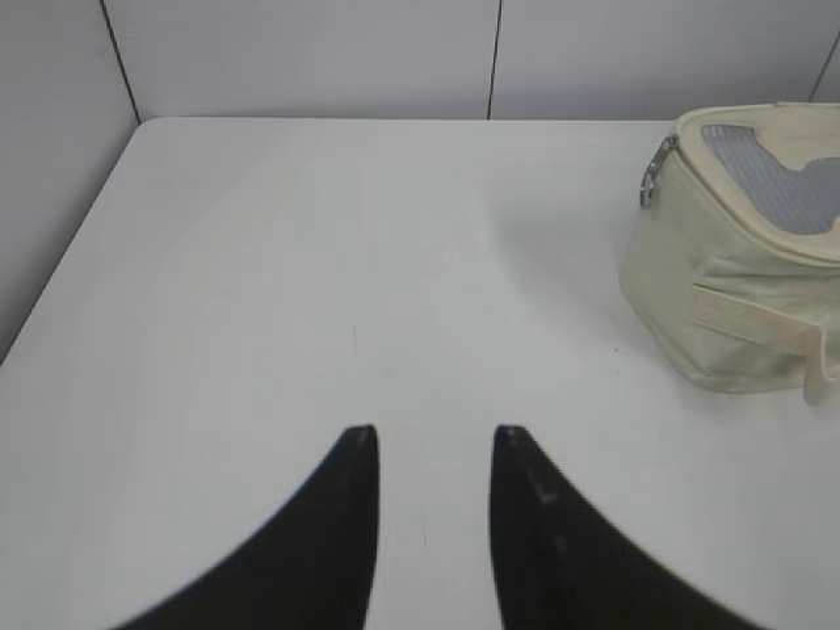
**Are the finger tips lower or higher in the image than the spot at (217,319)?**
Lower

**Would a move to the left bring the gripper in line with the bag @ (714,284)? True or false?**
False

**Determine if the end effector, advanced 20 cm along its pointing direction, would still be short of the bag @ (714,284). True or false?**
True

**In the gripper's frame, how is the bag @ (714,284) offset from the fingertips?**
Right: 17.9 cm; down: 6.4 cm; forward: 28.3 cm

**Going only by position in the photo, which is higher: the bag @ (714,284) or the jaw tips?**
The bag @ (714,284)

